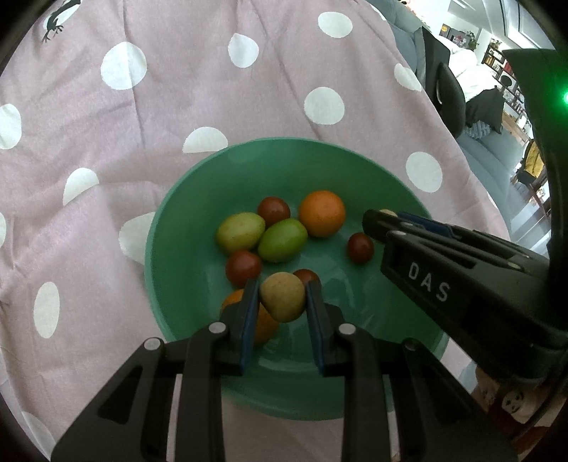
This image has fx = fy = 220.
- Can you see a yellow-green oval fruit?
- yes
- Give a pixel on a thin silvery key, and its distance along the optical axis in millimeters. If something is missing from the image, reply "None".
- None
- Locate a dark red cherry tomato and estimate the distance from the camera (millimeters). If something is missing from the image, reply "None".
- (273, 210), 201mm
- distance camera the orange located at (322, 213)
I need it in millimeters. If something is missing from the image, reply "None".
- 193mm
